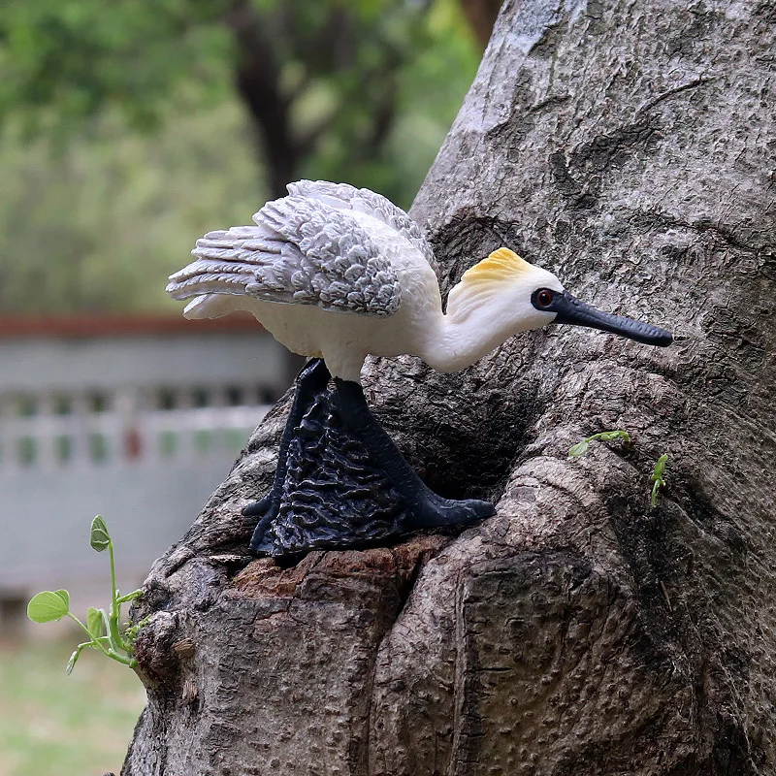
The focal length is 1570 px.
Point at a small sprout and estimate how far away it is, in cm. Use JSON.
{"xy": [95, 618], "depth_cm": 39.3}
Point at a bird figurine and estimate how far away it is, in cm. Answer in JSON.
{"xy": [369, 308], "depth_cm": 35.7}
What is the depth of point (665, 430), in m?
0.399
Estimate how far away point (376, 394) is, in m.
0.434
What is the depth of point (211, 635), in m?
0.371
